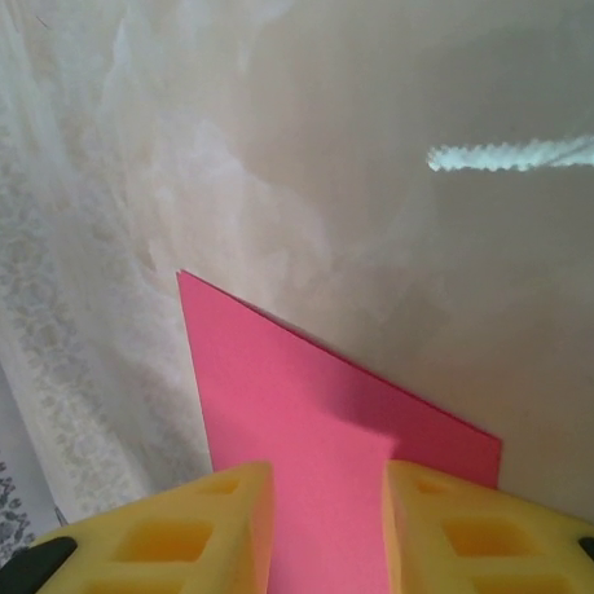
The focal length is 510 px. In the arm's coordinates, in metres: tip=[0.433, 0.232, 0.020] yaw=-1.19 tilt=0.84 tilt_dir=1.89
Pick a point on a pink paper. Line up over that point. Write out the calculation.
Pink paper: at (300, 391)
Spot straight below the gripper: (367, 459)
Error right in the picture ≈ -0.019 m
Error up in the picture ≈ 0.007 m
Picture right, in the arm's axes = (cos(yaw), sin(yaw)) = (cos(-1.19), sin(-1.19)) = (0.372, -0.928)
Picture up, in the arm's axes = (-sin(yaw), cos(yaw)) = (0.928, 0.372)
Move = error right × picture right + error up × picture up = -0.019 × (0.372, -0.928) + 0.007 × (0.928, 0.372) = (-0.001, 0.020) m
New position = tip + move = (0.433, 0.232) + (-0.001, 0.020) = (0.432, 0.252) m
Distance to move = √((-0.001)² + 0.020²) = 0.02002 m
Already lined up (within 0.02 m)? 0.02002 ≥ 0.02, so no
